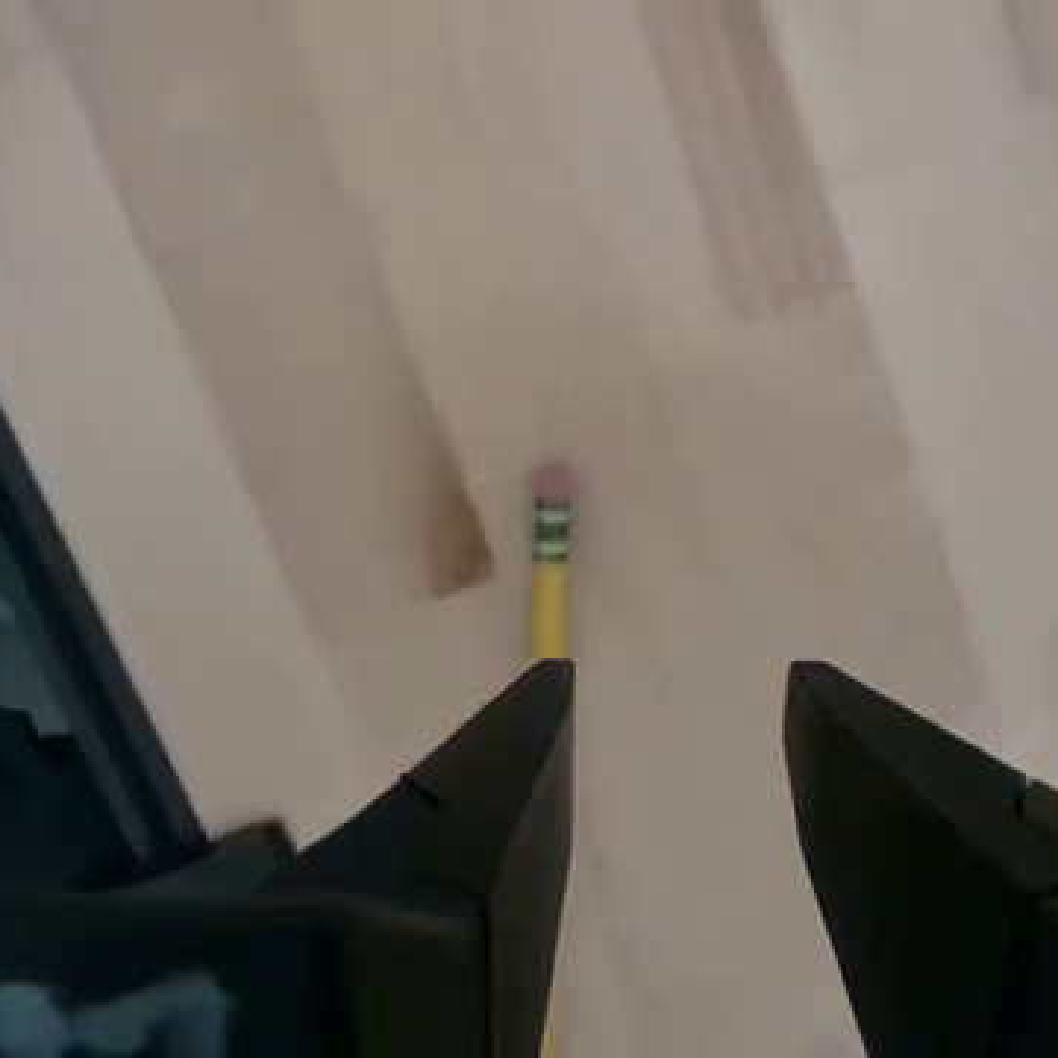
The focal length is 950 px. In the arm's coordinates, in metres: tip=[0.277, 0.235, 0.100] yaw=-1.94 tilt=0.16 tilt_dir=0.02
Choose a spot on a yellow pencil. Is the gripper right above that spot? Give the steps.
Yellow pencil: at (548, 577)
Going straight down, the gripper lands at: (659, 519)
Gap right in the picture ~ -0.025 m
Gap up in the picture ~ -0.013 m
Picture right, in the arm's axes = (cos(yaw), sin(yaw)) = (cos(-1.94), sin(-1.94)) = (-0.361, -0.933)
Picture up, in the arm's axes = (-sin(yaw), cos(yaw)) = (0.933, -0.361)
Move = gap right * picture right + gap up * picture up = -0.025 * (-0.361, -0.933) + (-0.013) * (0.933, -0.361) = (-0.003, 0.028) m
New position = tip + move = (0.277, 0.235) + (-0.003, 0.028) = (0.274, 0.263) m
Length of the move = sqrt((-0.003)**2 + 0.028**2) = 0.028 m
Lined up (within 0.02 m)? 0.028 >= 0.02, so no
